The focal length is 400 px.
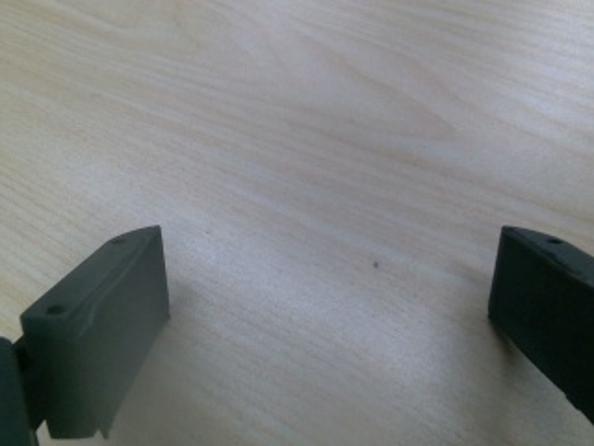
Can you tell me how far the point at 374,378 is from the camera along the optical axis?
0.097 metres

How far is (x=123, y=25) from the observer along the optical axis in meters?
0.157

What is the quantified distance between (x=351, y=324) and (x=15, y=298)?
89mm

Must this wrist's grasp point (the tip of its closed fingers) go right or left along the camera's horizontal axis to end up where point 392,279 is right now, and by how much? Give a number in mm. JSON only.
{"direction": "right", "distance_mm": 18}

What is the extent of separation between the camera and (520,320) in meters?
0.080

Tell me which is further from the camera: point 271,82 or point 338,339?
point 271,82

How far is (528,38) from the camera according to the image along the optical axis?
0.153 meters

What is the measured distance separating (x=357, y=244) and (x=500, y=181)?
1.96 inches

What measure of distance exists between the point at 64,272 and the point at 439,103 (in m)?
0.127

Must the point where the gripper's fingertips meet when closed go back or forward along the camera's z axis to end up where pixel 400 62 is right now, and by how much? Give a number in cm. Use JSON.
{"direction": "forward", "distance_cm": 3.4}

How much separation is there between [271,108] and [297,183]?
1.23 inches

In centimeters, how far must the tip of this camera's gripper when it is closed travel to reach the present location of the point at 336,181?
2.2

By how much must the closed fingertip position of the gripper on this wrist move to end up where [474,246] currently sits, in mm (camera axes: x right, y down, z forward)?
(42, 0, 1)

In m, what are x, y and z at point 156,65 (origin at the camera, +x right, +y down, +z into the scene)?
(-0.051, -0.057, 0.146)

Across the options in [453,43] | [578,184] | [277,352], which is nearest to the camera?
[277,352]

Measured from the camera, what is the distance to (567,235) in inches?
4.53

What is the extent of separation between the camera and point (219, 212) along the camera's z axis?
0.118 meters

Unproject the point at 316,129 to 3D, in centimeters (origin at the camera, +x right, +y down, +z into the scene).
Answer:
(0.6, -3.1, 13.2)

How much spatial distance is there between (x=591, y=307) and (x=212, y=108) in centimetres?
11.7

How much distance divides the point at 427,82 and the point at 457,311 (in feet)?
0.267

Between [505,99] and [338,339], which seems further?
[505,99]

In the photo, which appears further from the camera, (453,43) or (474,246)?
(453,43)

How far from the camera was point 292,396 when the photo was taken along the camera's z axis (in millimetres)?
95

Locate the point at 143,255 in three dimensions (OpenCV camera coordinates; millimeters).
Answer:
(-30, 6, 79)

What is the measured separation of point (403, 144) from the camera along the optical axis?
0.130 meters

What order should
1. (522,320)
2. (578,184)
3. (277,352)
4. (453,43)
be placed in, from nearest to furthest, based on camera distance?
1. (522,320)
2. (277,352)
3. (578,184)
4. (453,43)

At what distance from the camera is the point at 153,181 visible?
12.3cm
